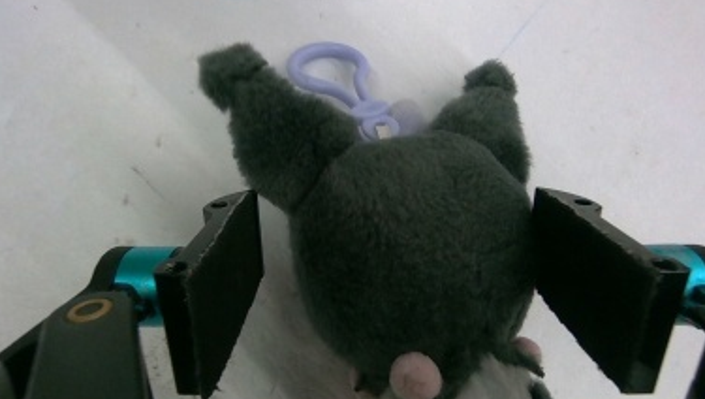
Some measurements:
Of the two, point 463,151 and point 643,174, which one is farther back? Point 643,174
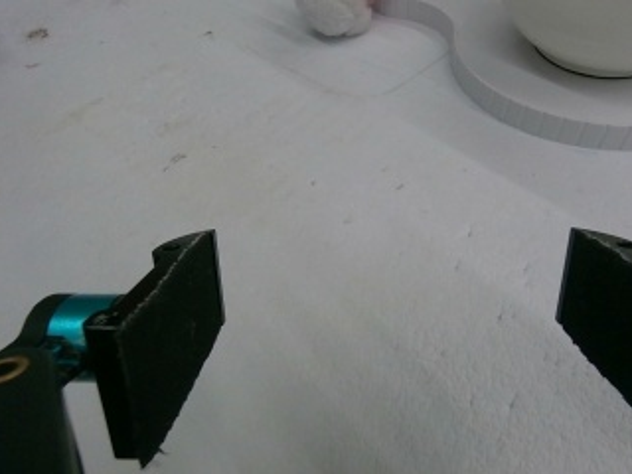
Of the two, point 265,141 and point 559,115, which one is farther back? Point 265,141
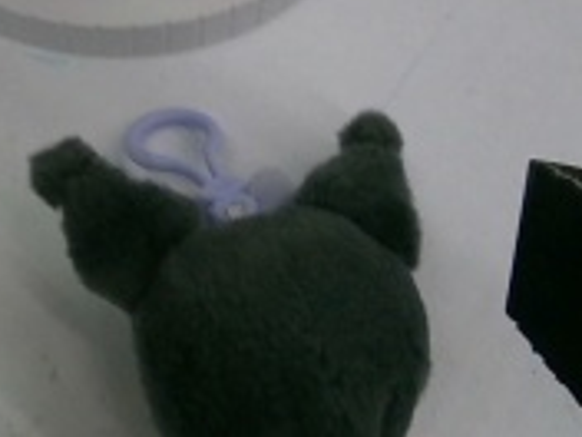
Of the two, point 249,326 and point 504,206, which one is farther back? Point 504,206
